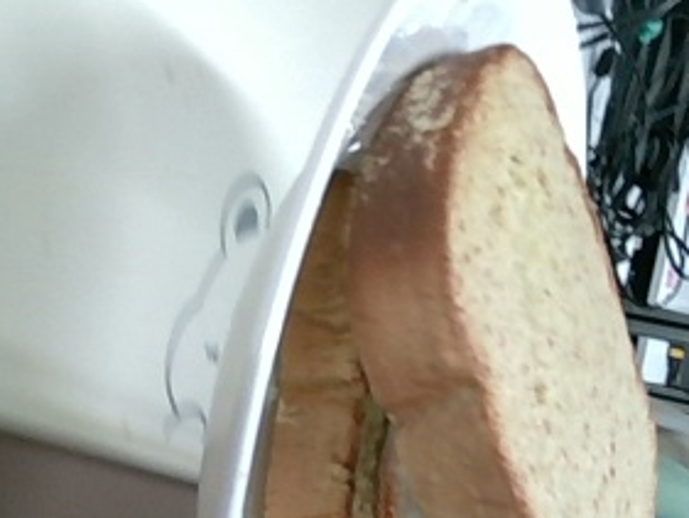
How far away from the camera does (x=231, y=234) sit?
33.0cm

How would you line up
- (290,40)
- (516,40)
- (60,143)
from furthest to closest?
(290,40) → (60,143) → (516,40)

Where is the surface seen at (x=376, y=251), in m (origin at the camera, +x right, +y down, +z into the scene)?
(0.005, -0.001, 0.148)

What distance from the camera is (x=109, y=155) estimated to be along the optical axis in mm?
261

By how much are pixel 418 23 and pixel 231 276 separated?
7.16 inches

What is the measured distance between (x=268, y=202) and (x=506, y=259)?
0.198 metres

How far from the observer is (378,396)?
0.151 metres

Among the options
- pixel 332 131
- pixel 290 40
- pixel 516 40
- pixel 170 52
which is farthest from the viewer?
pixel 290 40

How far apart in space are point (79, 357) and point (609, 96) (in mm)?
855

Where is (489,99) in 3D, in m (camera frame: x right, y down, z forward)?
(0.024, -0.027, 0.163)

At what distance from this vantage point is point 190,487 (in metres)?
0.339

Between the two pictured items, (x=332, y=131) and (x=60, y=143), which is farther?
(x=60, y=143)

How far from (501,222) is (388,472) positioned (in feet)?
0.155

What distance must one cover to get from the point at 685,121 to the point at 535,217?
111.4cm

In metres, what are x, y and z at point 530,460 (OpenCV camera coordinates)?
(0.030, 0.033, 0.155)

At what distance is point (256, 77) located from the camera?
326 millimetres

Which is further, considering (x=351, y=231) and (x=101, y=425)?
(x=101, y=425)

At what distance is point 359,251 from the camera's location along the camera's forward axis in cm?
15.0

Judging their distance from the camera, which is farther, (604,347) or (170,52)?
(170,52)

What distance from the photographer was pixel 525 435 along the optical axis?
0.507ft

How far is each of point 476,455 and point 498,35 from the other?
0.308ft

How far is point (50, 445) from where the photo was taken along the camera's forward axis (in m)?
0.263

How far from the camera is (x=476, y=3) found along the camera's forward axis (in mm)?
187
